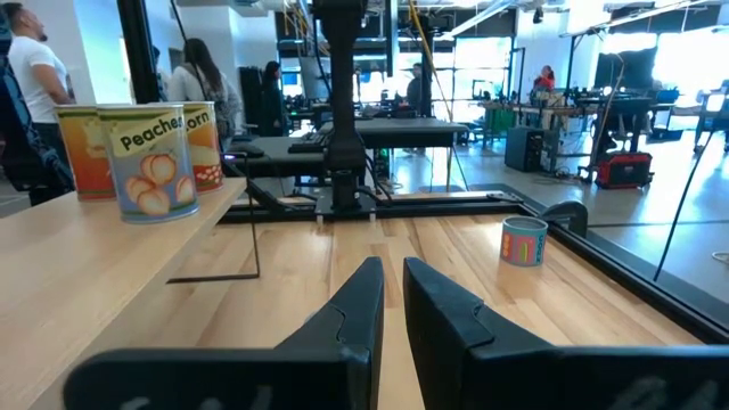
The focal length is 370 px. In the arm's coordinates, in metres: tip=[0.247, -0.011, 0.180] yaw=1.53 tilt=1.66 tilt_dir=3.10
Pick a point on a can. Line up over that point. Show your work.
Can: at (145, 140)
Where the gripper would land: below the picture
Gap right in the picture ≈ -0.191 m
Gap up in the picture ≈ 0.202 m
Picture right, in the arm's axes = (cos(yaw), sin(yaw)) = (cos(1.53), sin(1.53)) = (0.041, 0.999)
Picture up, in the arm's axes = (-sin(yaw), cos(yaw)) = (-0.999, 0.041)
Move = gap right × picture right + gap up × picture up = -0.191 × (0.041, 0.999) + 0.202 × (-0.999, 0.041) = (-0.210, -0.183) m
Goal = tip + move = (0.247, -0.011) + (-0.210, -0.183) = (0.037, -0.194) m
Distance to move = √((-0.210)² + (-0.183)²) = 0.279 m
Lined up before the move (within 0.02 m)? 0.279 ≥ 0.02, so no
